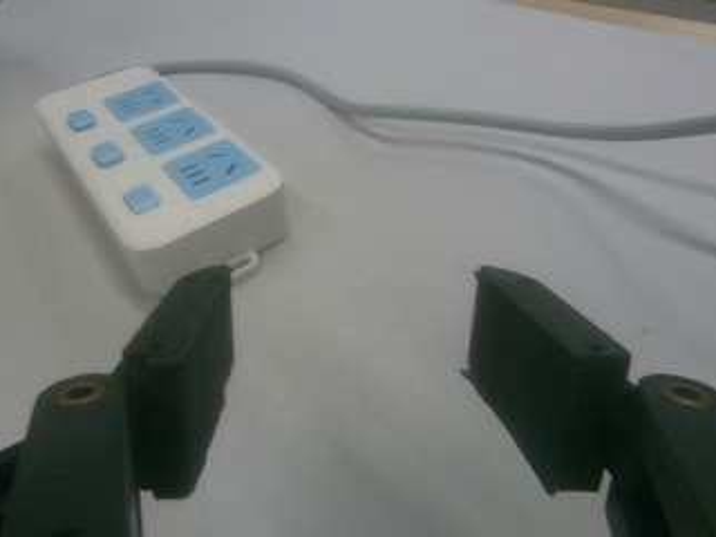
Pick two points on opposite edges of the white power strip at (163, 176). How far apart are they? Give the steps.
True span: about 7.1 cm
Opposite edges: (100, 214), (233, 134)
Span in pixels = sqrt((233 - 100)^2 + (214 - 134)^2) = 155 px
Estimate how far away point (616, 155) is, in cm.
24.7
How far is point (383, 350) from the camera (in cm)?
17.6
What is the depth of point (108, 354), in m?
0.182
